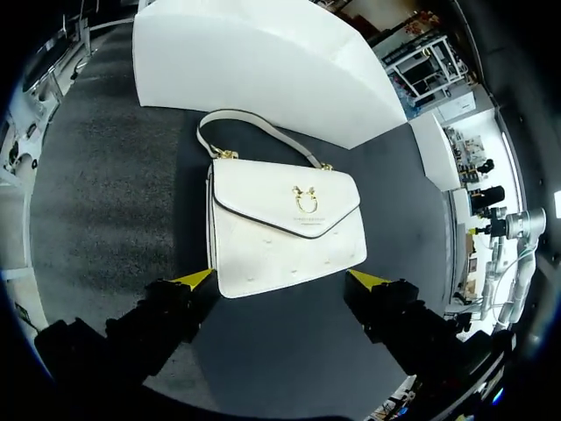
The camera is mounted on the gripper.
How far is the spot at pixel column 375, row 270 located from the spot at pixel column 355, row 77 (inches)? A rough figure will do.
about 14 in

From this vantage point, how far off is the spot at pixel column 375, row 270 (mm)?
about 337 mm

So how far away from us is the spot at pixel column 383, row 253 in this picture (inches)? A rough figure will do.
about 14 in

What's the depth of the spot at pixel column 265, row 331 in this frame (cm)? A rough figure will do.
about 21 cm

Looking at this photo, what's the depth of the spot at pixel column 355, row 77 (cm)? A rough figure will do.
about 16 cm

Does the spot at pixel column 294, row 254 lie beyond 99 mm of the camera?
yes

